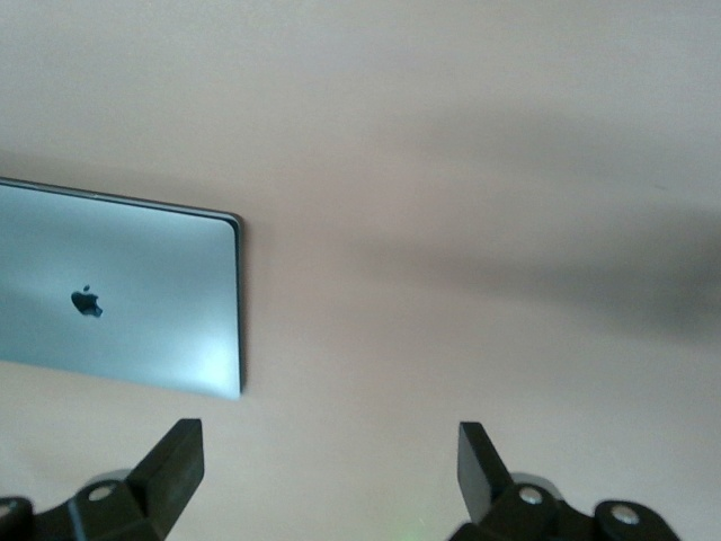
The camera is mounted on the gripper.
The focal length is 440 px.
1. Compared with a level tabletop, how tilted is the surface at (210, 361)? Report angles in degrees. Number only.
1
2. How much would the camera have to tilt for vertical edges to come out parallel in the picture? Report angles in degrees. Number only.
62
